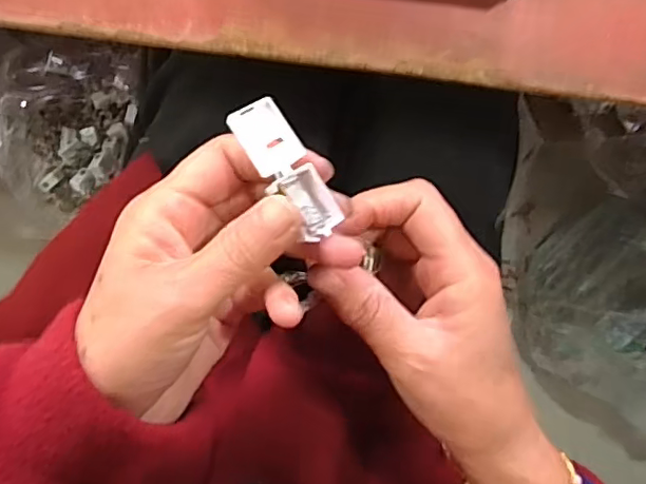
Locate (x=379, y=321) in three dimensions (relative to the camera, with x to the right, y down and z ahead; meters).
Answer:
(0.022, 0.030, 0.252)

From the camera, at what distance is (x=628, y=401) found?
803mm

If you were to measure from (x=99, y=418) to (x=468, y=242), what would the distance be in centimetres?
15.8

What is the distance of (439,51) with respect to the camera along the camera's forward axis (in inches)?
10.11

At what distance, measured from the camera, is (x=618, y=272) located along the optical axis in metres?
0.76

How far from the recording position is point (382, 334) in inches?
9.93

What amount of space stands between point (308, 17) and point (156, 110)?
122mm

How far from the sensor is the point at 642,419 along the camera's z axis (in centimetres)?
81.0

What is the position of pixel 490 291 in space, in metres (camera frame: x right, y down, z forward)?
(0.068, 0.018, 0.256)

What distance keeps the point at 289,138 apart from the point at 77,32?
0.10m

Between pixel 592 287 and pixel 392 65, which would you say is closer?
pixel 392 65

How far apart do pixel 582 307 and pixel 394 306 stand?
60.9 cm

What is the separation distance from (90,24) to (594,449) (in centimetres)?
93.1

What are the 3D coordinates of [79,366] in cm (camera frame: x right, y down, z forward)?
(-8.7, 4.3, 21.4)

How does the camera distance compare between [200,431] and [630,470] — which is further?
[630,470]

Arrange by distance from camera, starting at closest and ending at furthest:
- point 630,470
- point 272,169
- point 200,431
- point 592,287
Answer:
point 272,169 < point 200,431 < point 592,287 < point 630,470

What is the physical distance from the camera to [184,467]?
33.2 centimetres

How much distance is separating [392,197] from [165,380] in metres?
0.12

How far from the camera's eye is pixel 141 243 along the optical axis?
22.3cm

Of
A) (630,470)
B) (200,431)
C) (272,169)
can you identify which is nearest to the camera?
(272,169)

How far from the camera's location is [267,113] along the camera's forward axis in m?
0.23

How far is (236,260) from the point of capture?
217mm
